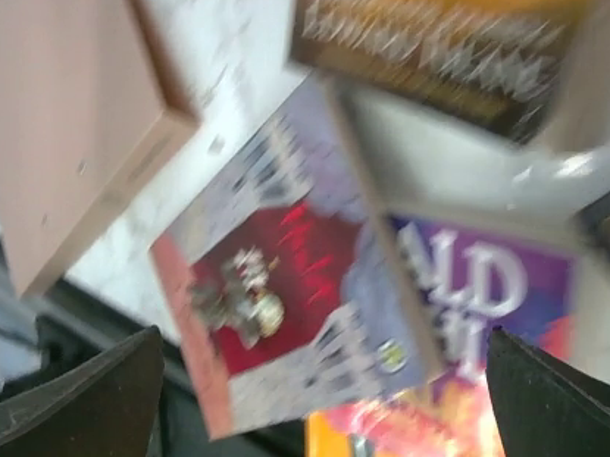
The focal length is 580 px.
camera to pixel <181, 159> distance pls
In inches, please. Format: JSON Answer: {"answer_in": 13.4}
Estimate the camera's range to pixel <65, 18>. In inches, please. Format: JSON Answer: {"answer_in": 14.8}
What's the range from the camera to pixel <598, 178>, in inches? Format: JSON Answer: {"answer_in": 7.2}
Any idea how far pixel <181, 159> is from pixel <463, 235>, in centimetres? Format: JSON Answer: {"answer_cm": 19.7}
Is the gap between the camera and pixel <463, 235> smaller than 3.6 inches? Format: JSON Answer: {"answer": false}
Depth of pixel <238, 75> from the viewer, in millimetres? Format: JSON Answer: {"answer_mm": 293}
